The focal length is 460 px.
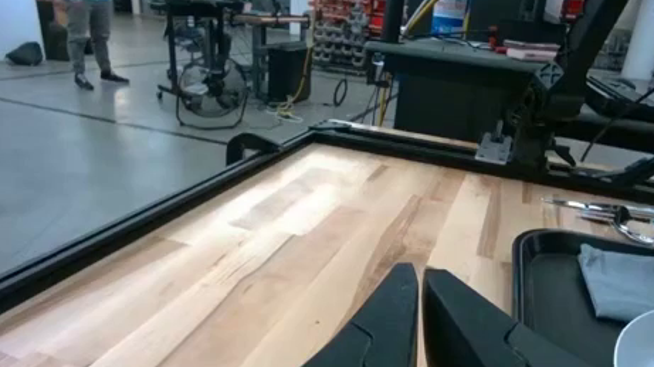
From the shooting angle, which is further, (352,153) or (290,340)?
(352,153)

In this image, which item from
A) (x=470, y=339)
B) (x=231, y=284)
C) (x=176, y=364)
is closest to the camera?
(x=470, y=339)

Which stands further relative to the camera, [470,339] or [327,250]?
[327,250]

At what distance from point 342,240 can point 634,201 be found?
1.596ft

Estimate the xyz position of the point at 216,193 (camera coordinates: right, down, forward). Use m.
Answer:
(-0.134, 0.013, 0.584)

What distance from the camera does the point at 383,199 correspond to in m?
0.590

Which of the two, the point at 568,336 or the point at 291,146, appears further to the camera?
the point at 291,146

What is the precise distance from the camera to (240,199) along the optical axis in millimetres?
574

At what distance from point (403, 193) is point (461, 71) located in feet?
2.221

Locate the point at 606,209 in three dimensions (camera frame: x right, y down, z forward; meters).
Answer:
(0.392, 0.035, 0.602)

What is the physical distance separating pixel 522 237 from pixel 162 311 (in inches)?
14.23

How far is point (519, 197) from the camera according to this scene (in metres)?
0.620

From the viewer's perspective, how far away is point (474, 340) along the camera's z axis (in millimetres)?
66

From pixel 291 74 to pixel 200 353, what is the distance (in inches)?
152.32

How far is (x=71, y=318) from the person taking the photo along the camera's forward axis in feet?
1.138

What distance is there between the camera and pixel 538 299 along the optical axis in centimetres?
40.7

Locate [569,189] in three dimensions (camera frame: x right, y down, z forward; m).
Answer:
(0.381, 0.008, 0.682)

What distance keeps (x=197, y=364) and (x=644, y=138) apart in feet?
3.142

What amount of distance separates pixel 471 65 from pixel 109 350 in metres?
1.055

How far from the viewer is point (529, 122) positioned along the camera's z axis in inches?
27.05

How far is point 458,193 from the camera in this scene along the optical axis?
618 mm

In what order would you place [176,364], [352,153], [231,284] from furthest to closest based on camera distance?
[352,153] > [231,284] > [176,364]

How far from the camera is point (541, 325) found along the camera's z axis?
14.68 inches
